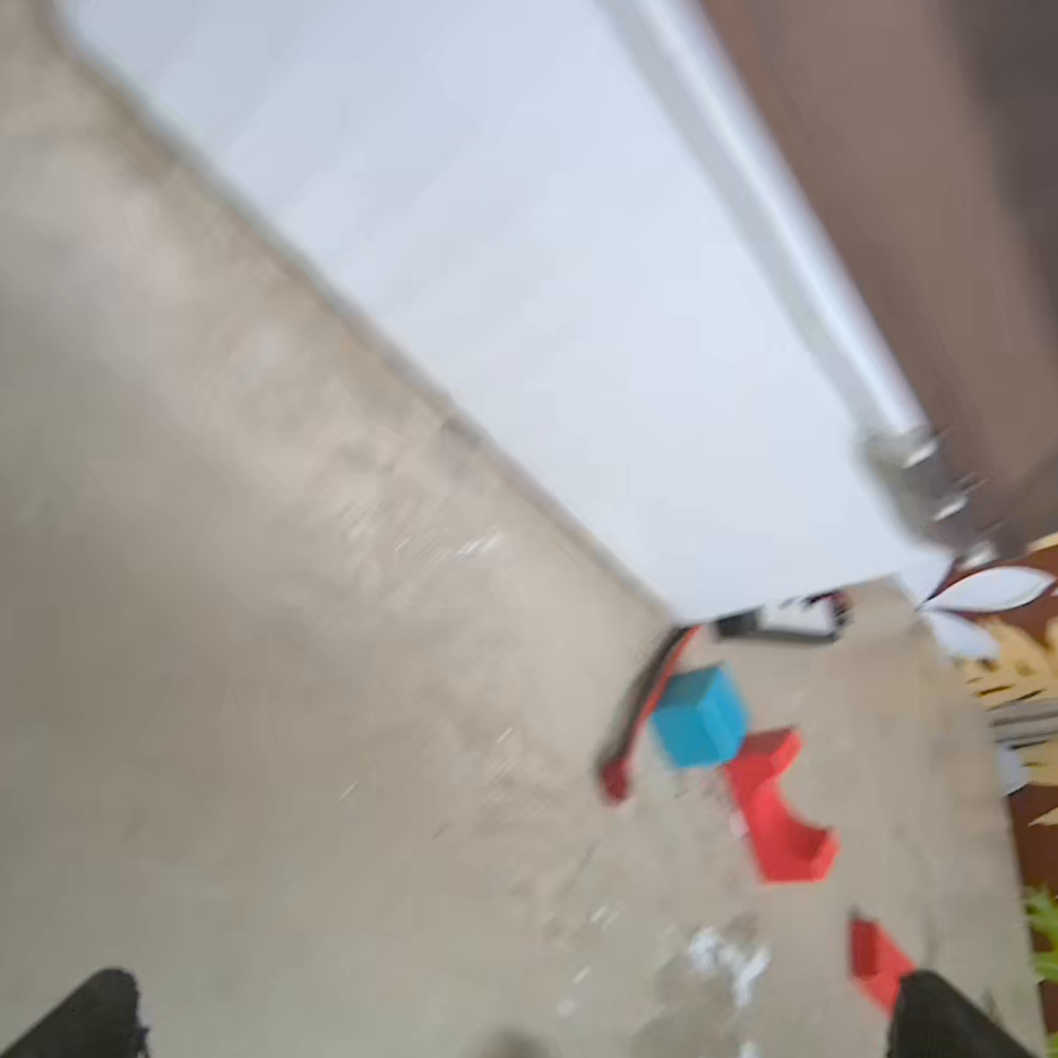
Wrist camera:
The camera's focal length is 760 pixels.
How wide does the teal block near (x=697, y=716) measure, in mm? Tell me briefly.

Something like 39 mm.

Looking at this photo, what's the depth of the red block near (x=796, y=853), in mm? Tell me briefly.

Depth: 359 mm.

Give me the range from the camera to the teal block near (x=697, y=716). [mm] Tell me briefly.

Estimated at 317 mm.

